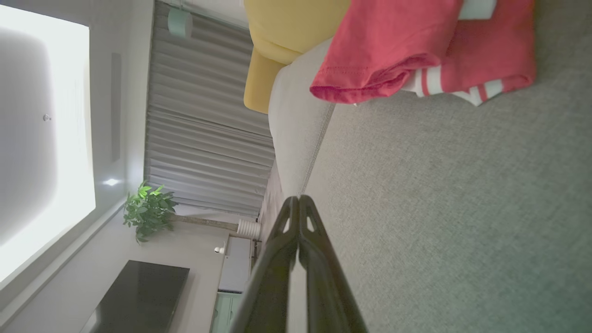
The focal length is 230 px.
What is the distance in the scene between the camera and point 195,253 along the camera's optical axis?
122.53 inches

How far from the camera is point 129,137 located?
331.5 centimetres

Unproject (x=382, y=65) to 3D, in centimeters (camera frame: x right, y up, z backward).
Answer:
(6.0, 8.3, -15.7)

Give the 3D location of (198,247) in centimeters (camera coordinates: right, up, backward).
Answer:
(-139.0, -89.3, -321.7)

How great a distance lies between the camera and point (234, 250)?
302.1 cm

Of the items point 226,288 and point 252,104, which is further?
point 252,104

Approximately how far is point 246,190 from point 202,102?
1.66 meters

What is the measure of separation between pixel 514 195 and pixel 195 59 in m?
3.91

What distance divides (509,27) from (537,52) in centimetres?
2.0

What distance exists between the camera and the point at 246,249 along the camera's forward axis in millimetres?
3140

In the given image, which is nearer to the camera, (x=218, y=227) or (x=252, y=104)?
(x=252, y=104)

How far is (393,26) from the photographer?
0.501 feet

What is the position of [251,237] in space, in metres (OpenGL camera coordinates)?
(-0.670, -0.804, -3.441)

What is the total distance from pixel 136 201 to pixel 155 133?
1.11 metres

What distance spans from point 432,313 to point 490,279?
0.139 ft

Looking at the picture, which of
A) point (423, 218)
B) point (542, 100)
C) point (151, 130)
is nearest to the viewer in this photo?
point (542, 100)

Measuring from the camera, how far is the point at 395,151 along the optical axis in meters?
0.20

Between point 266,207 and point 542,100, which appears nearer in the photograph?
point 542,100

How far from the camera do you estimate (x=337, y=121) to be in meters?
0.35

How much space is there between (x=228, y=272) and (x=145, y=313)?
0.87 meters

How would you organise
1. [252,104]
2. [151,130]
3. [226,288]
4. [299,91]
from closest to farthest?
1. [299,91]
2. [226,288]
3. [252,104]
4. [151,130]

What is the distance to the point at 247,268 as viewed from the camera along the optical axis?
284.4cm

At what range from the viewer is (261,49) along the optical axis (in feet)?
6.29
